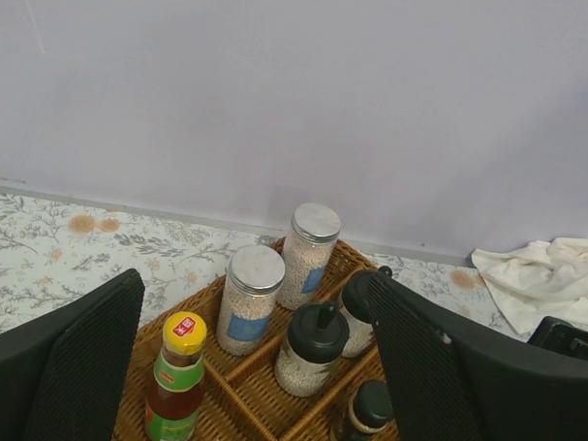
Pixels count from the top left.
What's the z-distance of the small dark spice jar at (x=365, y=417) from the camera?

~39 cm

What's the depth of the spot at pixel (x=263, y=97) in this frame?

~55 cm

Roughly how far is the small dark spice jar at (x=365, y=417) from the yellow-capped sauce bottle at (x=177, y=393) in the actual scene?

~18 cm

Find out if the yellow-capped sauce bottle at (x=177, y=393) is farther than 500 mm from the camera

no

